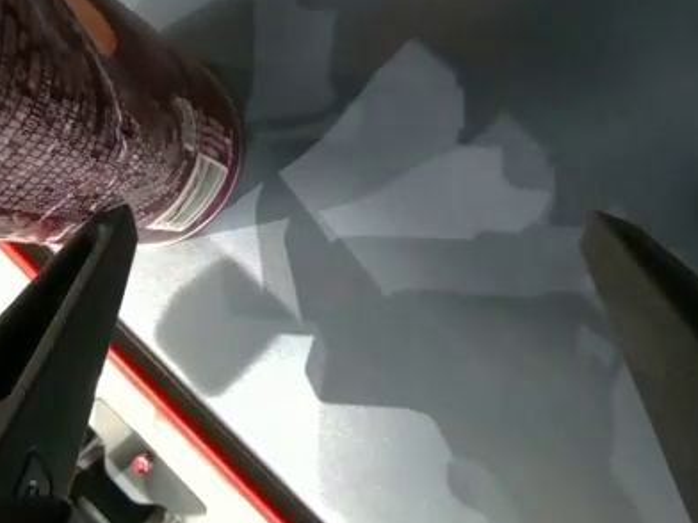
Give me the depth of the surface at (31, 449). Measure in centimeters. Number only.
7.4
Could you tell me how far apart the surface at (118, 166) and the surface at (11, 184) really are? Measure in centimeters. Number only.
2.5
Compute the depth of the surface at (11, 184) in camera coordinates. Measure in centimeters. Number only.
9.0
